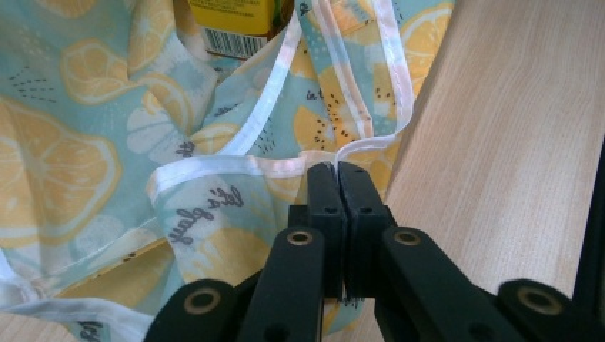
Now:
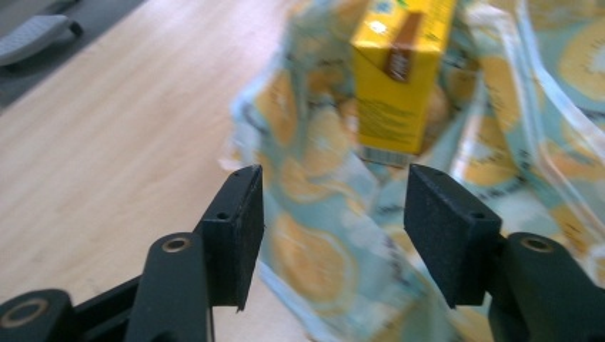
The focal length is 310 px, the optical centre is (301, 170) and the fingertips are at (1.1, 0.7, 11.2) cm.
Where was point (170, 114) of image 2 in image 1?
out of view
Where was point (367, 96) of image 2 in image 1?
out of view
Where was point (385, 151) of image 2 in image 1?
[230, 35]
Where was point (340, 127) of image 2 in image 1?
[166, 3]
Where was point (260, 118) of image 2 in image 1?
out of view
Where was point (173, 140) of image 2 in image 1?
out of view
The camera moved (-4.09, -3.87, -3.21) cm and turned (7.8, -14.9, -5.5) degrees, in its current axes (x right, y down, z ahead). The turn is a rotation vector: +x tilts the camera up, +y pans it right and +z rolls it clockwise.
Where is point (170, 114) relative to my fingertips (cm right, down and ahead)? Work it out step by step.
In image 1: out of view, so can't triangulate
Depth ≈ 29.7 cm
Right of the camera = (x - centre x) * depth / focal length = (170 - 301) * 29.7 / 310 = -12.6 cm
Down from the camera = (y - centre y) * depth / focal length = (114 - 170) * 29.7 / 310 = -5.4 cm
From the fingertips = (right, down, depth) - fingertips = (-12.6, -5.4, 29.7) - (1.1, 0.7, 11.2) = (-13.7, -6.1, 18.5) cm
Would closing now pinch that exact spot? no
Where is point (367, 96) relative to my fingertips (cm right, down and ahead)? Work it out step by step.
In image 1: out of view, so can't triangulate
Depth ≈ 17.0 cm
Right of the camera = (x - centre x) * depth / focal length = (367 - 301) * 17.0 / 310 = 3.6 cm
Down from the camera = (y - centre y) * depth / focal length = (96 - 170) * 17.0 / 310 = -4.1 cm
From the fingertips = (right, down, depth) - fingertips = (3.6, -4.1, 17.0) - (1.1, 0.7, 11.2) = (2.5, -4.8, 5.8) cm
Would closing now pinch that exact spot? no
